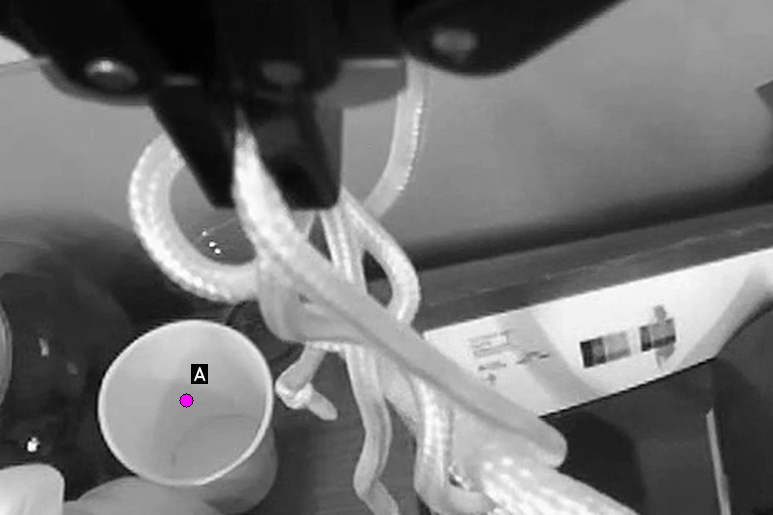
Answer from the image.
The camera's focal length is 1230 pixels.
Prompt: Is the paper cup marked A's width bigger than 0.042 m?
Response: yes

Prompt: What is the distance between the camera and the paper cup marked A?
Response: 0.648 m

